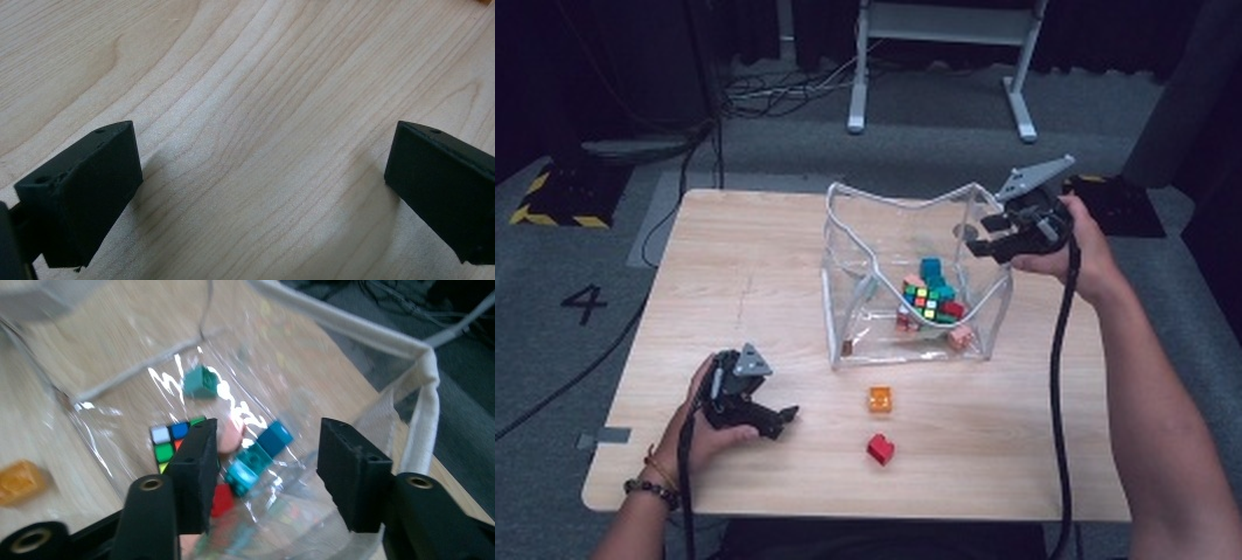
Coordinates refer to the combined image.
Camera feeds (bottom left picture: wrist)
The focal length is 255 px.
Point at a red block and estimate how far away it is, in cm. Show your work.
Pixel: (222, 499)
Endpoints: (222, 483), (222, 515)
Size in the image = 515 − 483 = 32 px
Real size ≈ 3.0 cm
Distance from the camera = focal length × real size / size in the image = 255 × 3.0 / 32 = 23.9 cm
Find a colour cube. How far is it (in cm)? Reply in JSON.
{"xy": [169, 443], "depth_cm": 23.7}
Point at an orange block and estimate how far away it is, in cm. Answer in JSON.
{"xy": [20, 482], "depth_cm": 23.5}
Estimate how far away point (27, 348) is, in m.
0.317
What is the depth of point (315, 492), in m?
0.301
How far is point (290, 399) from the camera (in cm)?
35.1
